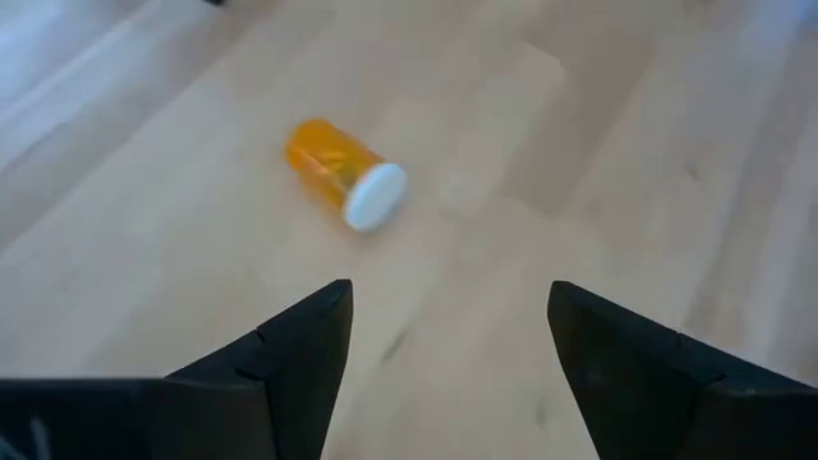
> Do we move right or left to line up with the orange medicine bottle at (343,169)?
Left
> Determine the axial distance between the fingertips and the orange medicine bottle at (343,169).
Approx. 141 millimeters
